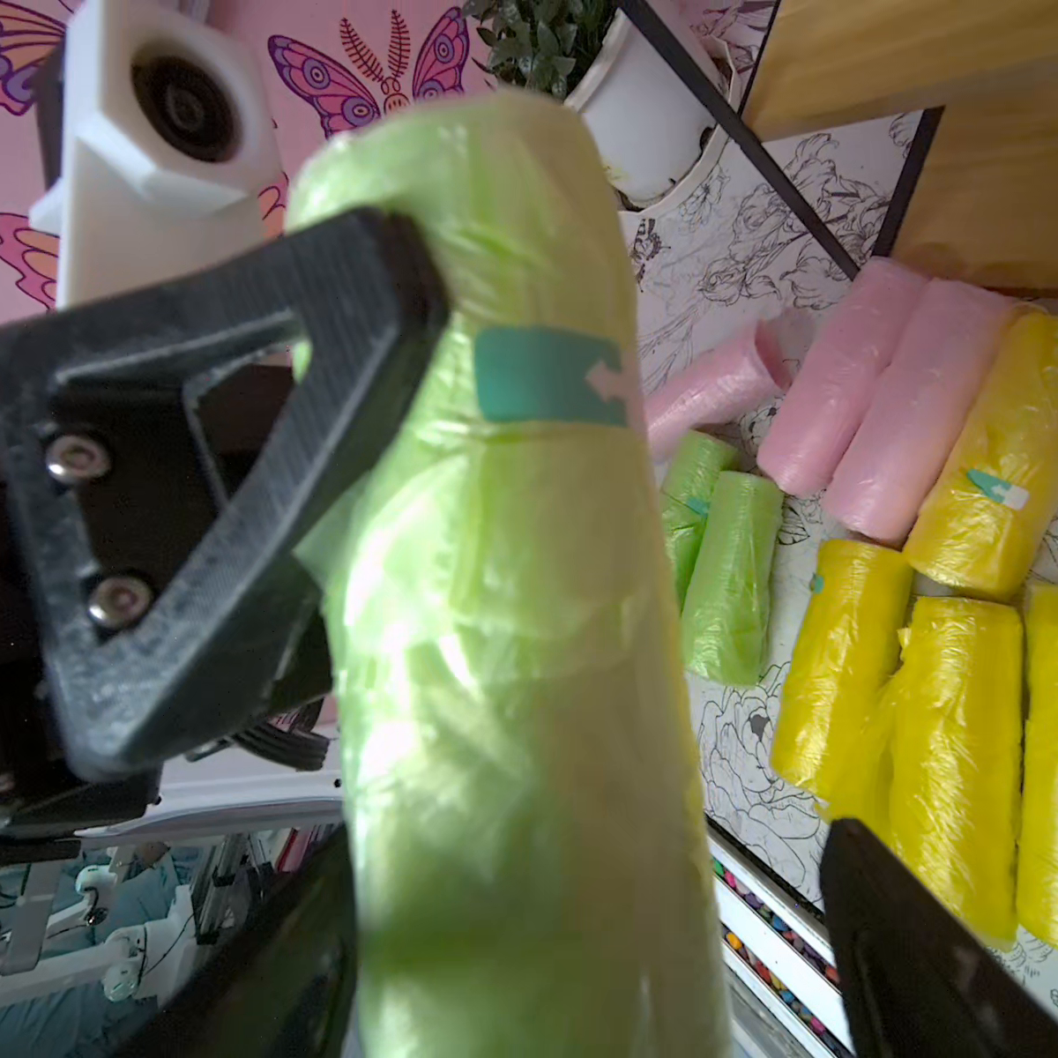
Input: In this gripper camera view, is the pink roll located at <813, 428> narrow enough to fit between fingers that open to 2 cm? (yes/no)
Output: No.
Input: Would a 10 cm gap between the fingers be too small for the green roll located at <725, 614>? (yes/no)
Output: No.
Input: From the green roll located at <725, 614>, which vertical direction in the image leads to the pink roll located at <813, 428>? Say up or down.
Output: up
